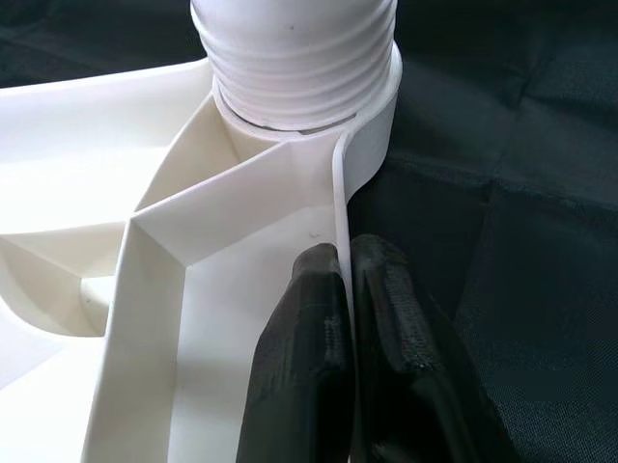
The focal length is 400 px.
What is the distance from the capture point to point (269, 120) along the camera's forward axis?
4.40 inches

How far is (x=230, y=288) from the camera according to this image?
0.128 metres

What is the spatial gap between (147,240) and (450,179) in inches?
3.83

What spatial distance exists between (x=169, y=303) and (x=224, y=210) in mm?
34

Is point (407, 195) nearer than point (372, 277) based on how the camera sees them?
No

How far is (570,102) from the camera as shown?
0.138 meters

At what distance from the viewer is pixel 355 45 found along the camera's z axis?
8.8cm

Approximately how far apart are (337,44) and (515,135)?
8.1 cm

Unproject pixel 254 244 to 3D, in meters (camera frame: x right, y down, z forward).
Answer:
(-0.019, 0.005, 0.131)

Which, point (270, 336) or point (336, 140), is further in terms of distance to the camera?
point (336, 140)

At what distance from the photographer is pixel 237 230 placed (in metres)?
0.127

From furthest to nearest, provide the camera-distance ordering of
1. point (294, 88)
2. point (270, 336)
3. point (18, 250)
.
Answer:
point (18, 250)
point (294, 88)
point (270, 336)

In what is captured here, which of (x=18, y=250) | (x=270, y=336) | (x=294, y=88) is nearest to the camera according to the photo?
(x=270, y=336)

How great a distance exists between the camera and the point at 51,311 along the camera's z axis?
0.135 metres

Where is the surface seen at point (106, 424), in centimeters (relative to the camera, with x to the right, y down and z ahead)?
(-4.8, 4.5, 9.0)

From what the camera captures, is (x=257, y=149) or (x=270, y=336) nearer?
(x=270, y=336)

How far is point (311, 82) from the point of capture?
95 mm

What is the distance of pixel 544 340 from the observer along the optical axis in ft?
0.337

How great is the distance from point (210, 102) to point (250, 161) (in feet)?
0.125

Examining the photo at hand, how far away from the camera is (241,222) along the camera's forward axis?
0.411 feet

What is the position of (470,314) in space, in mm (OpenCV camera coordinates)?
(44, 24, 110)

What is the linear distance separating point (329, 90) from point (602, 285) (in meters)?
0.091

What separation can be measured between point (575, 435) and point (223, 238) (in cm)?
10.7
